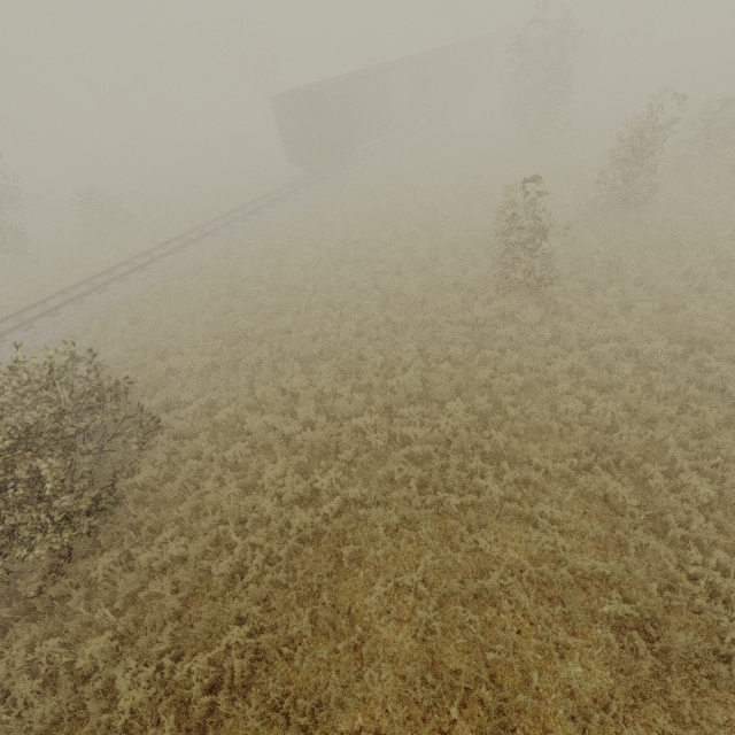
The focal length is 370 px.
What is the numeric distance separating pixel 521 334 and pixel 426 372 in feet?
10.4

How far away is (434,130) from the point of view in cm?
2861

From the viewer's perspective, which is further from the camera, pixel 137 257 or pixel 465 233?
pixel 137 257

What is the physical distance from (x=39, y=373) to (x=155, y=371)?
406 centimetres

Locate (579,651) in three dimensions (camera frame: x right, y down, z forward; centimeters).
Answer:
(315, 422, 546)

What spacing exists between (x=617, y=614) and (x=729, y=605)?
1.53 m

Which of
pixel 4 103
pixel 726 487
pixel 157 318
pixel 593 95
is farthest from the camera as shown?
pixel 4 103

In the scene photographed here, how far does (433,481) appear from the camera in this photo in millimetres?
7465

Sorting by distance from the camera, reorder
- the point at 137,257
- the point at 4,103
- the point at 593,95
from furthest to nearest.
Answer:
the point at 4,103, the point at 593,95, the point at 137,257

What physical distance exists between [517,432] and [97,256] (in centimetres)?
2543

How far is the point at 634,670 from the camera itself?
5.02 meters

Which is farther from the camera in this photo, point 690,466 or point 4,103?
point 4,103

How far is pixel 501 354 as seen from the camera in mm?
10406

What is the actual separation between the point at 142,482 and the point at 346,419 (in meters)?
4.97

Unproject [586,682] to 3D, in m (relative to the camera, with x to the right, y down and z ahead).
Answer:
(3.10, 4.46, 5.20)

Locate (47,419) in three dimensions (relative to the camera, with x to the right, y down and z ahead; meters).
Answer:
(-6.80, 1.11, 7.81)

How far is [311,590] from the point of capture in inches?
254

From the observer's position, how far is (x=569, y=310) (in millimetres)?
11086

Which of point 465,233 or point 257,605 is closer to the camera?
point 257,605

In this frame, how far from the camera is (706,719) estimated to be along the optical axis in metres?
4.77

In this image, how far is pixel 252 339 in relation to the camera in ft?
43.0

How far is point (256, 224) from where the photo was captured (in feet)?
68.1
